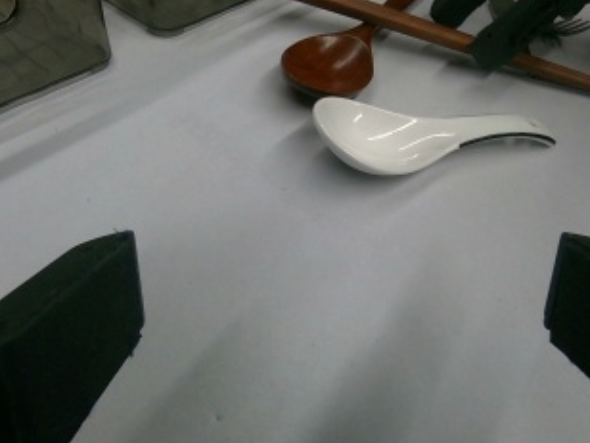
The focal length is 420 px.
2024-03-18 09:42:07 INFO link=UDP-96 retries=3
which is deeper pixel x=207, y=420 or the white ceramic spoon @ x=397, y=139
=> white ceramic spoon @ x=397, y=139
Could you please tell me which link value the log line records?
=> The log line records the link as UDP-96.
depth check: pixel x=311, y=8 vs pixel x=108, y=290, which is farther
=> pixel x=311, y=8
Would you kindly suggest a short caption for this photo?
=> Spoons on a pale tabletop
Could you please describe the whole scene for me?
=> A white spoon with a dark line on its handle lies on a pale surface, with a brown wooden spoon just behind it. Dark-handled utensils and a long wooden stick are at the top right, and translucent grey containers or lids are at the top left. Two dark gripper fingers show at the left and right edges.
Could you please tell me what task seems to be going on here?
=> A gripper appears to be positioned near some utensils on a table, possibly to pick one up.
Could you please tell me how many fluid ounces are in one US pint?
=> 16 US fluid ounces
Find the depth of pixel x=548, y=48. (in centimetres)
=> 27.5
